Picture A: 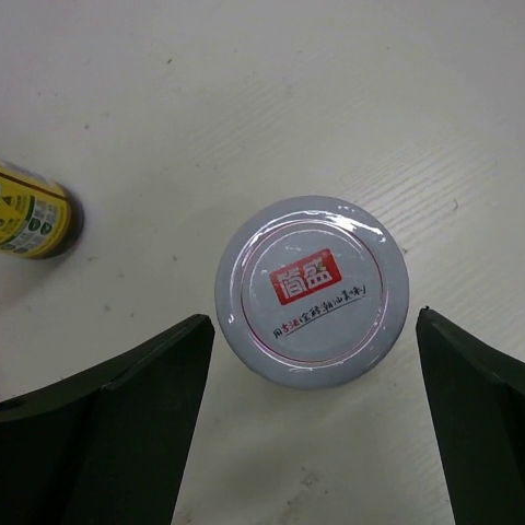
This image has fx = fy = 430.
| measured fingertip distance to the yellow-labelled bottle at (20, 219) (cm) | 15 |
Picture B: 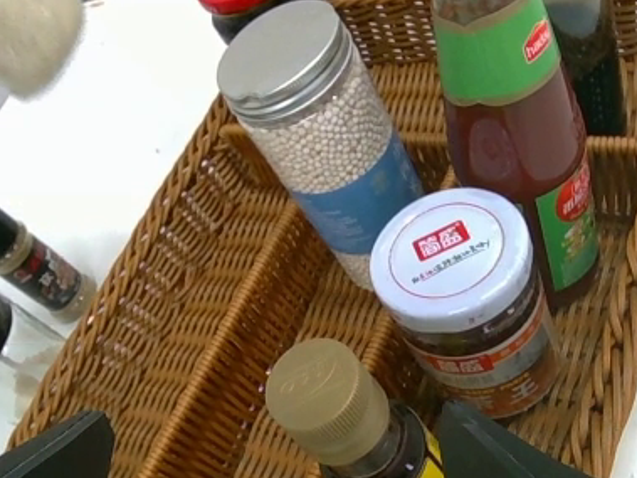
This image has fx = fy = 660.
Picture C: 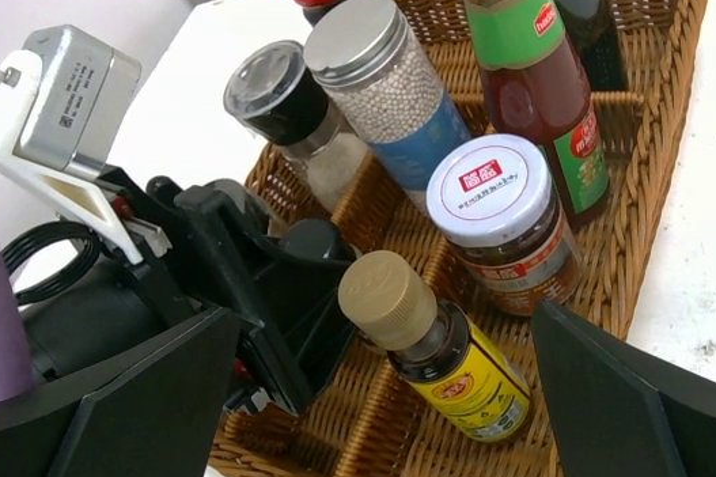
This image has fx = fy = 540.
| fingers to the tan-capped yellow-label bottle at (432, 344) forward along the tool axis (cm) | 2 |
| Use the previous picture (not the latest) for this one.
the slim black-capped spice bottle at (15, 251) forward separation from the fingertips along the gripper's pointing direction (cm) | 25 |
